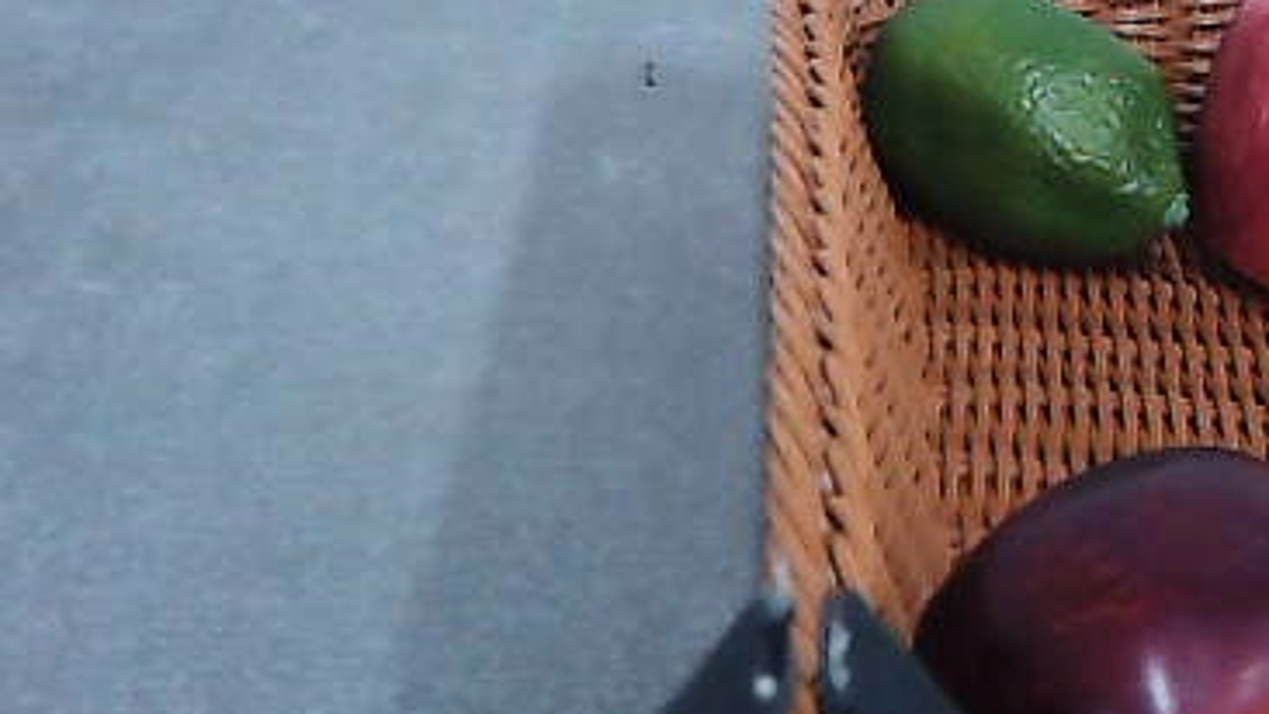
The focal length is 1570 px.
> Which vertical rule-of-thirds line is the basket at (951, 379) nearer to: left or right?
Right
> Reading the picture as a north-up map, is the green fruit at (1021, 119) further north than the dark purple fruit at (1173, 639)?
Yes
